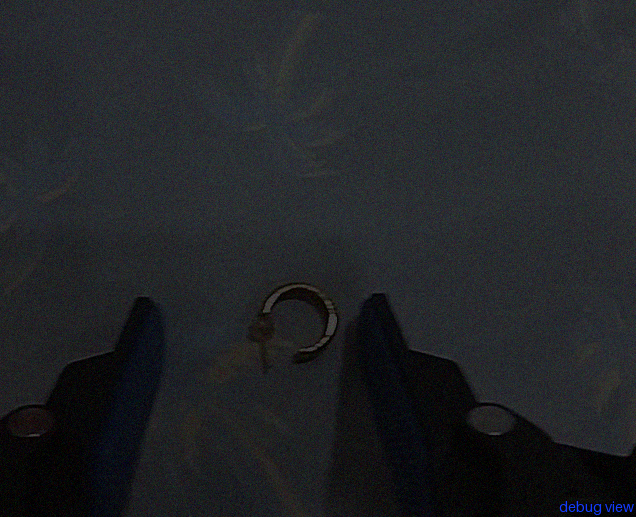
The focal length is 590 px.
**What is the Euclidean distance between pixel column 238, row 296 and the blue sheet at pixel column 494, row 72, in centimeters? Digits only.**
9.8

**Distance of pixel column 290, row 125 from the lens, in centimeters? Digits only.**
15.0

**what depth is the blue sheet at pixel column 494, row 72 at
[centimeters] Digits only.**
16.2

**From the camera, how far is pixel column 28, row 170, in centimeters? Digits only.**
13.9

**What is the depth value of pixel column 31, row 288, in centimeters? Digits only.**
12.8

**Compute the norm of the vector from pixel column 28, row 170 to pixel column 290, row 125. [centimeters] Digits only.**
7.1

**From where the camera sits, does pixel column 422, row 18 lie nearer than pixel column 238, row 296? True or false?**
false

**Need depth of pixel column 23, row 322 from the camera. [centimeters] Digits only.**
12.6

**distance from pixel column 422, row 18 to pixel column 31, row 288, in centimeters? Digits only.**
13.5

